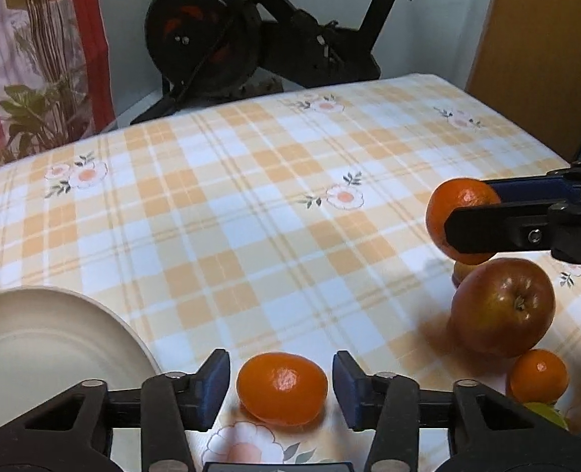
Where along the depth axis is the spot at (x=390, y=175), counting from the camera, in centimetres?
33.1 cm.
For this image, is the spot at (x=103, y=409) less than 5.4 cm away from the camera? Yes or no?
No.
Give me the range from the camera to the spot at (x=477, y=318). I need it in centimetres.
18.4 cm.
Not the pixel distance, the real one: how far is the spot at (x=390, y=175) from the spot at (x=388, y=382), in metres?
0.257 m.
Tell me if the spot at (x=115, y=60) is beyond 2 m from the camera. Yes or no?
No.
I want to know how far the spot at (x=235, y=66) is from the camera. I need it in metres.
1.223 m.
